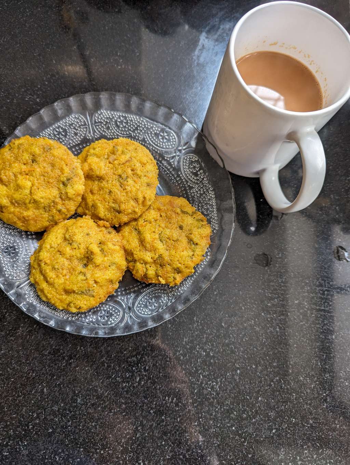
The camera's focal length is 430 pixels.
Operator: Which of these is closer to the viewer: the point at 110,48 or the yellow fried patty seen at 77,264? Format: JSON
Robot: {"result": "yellow fried patty seen at 77,264"}
Operator: Which of these is closer to the viewer: the point at 86,189 or the mug handle seen at 309,174? Format: JSON
Robot: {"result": "mug handle seen at 309,174"}
Operator: Depth estimate for the milky tea in mug seen at 281,81, please. [millimetres] Format: JSON
Robot: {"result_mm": 327}
